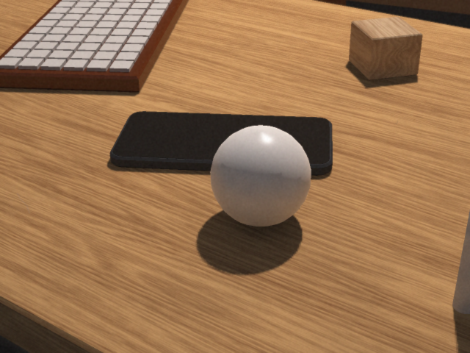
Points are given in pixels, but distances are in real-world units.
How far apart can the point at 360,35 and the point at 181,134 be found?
0.19m

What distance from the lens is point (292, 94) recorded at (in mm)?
564

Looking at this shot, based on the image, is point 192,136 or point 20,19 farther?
point 20,19

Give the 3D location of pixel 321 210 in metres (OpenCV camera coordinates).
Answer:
(0.051, 0.020, 0.423)

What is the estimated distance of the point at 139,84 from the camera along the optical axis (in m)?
0.57

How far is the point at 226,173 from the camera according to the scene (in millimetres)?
382

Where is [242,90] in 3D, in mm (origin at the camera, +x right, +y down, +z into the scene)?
(6, -69, 573)

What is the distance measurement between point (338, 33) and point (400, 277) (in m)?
0.36

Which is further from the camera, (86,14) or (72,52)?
(86,14)

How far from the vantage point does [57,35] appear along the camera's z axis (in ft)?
2.10

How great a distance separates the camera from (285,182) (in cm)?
37.8

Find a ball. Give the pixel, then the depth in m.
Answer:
(261, 176), 0.375 m

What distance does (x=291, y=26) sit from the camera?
701 millimetres

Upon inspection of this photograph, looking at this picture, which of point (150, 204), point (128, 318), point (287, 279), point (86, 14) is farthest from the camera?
point (86, 14)

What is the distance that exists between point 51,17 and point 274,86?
24.5cm

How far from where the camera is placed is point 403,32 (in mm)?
577

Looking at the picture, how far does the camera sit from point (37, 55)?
598mm
